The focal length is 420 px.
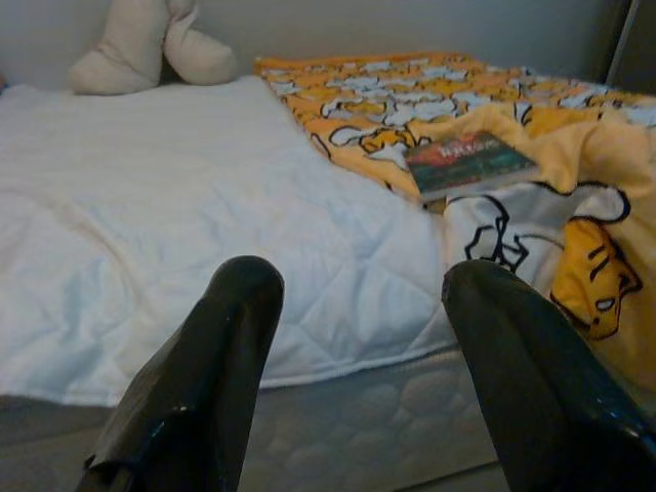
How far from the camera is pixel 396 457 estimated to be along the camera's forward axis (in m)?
0.509

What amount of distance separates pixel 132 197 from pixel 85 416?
1.031ft

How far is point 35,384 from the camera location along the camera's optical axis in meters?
0.349

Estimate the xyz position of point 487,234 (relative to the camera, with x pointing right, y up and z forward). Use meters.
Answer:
(0.167, 0.015, 0.450)

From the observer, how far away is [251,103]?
3.396 feet

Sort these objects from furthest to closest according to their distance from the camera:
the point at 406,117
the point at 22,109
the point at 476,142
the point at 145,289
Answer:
1. the point at 22,109
2. the point at 406,117
3. the point at 476,142
4. the point at 145,289

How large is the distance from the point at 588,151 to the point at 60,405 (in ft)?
1.846

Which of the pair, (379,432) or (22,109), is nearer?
(379,432)

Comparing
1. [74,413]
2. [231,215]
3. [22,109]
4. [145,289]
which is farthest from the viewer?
[22,109]

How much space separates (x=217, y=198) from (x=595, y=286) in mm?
459

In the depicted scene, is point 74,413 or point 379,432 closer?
point 74,413

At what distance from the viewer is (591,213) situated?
1.418ft

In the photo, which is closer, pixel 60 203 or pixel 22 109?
pixel 60 203

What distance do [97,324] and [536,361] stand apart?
415 millimetres

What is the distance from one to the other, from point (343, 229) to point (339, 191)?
10.0 centimetres

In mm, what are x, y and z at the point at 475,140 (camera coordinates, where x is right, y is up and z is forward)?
(215, 161, 629)

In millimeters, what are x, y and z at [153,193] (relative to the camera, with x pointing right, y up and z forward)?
(-254, 78, 596)

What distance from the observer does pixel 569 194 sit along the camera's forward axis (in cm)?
45.6

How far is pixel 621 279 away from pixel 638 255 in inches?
1.09

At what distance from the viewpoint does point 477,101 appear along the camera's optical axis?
0.937 metres

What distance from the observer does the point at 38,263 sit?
445 mm

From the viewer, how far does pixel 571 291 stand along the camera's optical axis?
412mm

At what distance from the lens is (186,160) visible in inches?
27.81
